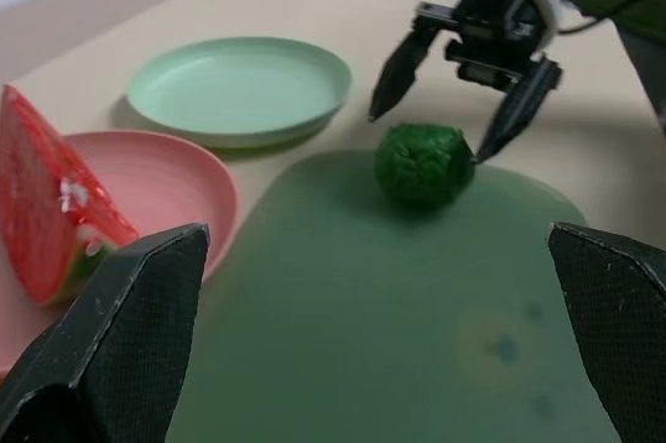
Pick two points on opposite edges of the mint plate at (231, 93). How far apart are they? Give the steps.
True span: about 18.6 cm
Edge pixels: (126, 93), (348, 93)
Span in the image = 348 - 126 = 222 px
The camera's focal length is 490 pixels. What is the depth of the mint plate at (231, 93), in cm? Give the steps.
Distance = focal length * true span / span in the image = 490 * 18.6 / 222 = 41.1 cm
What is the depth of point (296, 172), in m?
0.345
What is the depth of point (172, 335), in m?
0.081
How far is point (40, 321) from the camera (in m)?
0.239
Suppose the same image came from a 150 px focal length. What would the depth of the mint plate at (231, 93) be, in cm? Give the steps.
Distance = focal length * true span / span in the image = 150 * 18.6 / 222 = 12.6 cm
